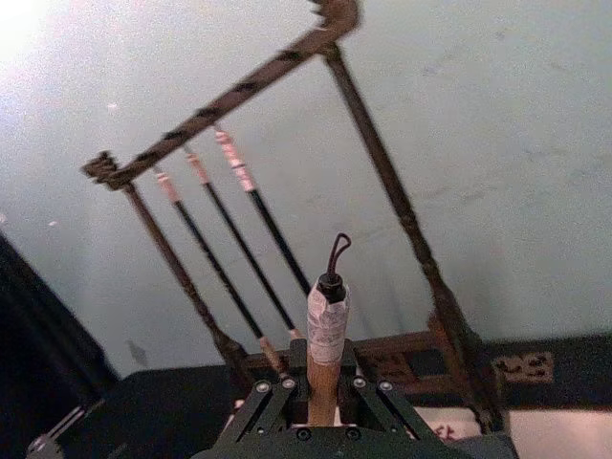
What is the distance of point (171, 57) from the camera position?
43.0 cm

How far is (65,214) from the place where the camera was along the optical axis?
0.698m

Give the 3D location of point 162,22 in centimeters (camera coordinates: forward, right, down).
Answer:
(41.3, -15.7, -23.0)

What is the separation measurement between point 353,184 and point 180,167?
0.245m

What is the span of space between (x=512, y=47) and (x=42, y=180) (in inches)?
29.37

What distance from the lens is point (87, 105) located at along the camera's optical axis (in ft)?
1.741

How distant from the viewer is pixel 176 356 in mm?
759

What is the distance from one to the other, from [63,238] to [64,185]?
145 mm

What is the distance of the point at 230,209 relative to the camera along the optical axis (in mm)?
498

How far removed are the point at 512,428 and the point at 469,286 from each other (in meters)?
0.136

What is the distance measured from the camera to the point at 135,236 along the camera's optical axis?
630mm

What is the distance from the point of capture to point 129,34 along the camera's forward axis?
1.448 feet

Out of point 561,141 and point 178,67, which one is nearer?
point 561,141

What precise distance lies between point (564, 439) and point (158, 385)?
692 millimetres

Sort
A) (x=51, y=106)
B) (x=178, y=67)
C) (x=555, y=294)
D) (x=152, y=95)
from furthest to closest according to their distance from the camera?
(x=51, y=106), (x=152, y=95), (x=178, y=67), (x=555, y=294)

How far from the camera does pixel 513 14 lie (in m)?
0.275

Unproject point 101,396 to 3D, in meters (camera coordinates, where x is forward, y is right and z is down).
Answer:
(0.890, -0.482, 0.397)

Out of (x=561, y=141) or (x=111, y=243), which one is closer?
(x=561, y=141)

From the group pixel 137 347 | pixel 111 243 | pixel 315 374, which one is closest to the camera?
pixel 315 374

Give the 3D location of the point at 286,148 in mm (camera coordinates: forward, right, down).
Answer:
(417, -19, -90)

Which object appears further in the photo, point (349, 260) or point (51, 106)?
point (51, 106)

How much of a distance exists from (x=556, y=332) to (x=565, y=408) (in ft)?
0.302

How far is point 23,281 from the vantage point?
0.860m
